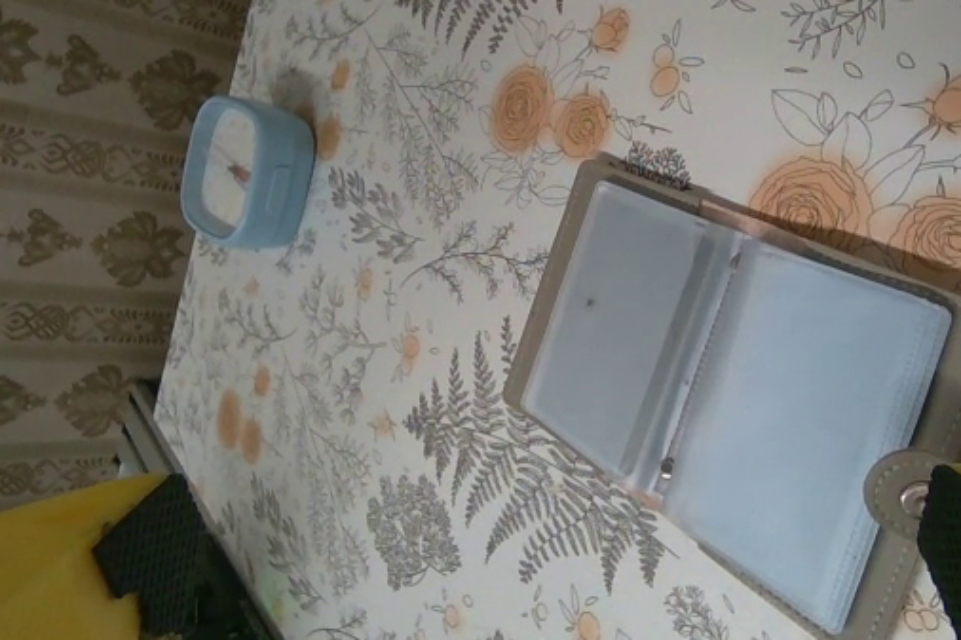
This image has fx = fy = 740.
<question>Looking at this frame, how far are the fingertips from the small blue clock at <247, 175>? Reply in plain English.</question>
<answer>The straight-line distance between the gripper tips and the small blue clock at <247, 175> is 0.409 m.</answer>
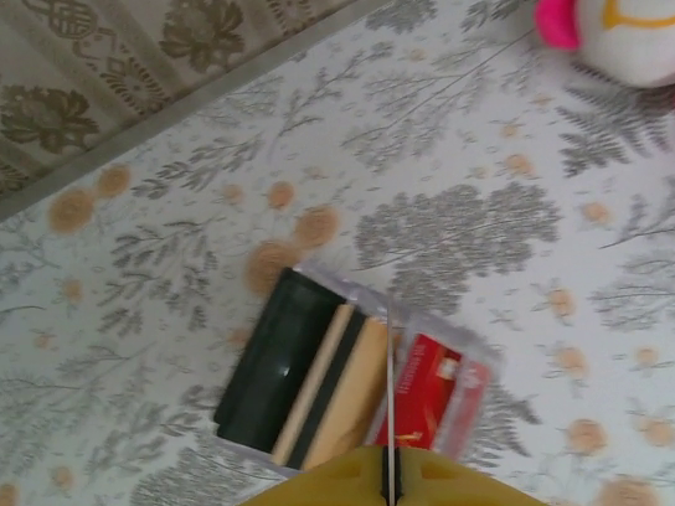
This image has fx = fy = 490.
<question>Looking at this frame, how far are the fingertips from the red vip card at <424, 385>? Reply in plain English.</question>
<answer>The straight-line distance between the gripper tips and the red vip card at <424, 385> is 0.162 m.</answer>
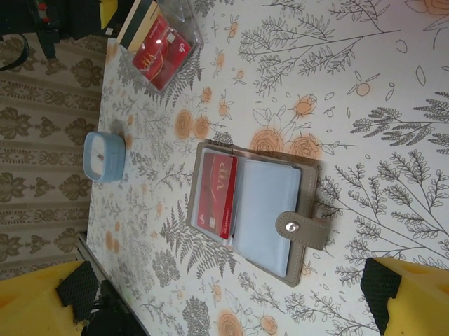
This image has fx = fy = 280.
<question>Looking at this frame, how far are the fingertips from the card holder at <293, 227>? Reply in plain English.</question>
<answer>The straight-line distance between the gripper tips and the card holder at <293, 227> is 0.121 m.</answer>
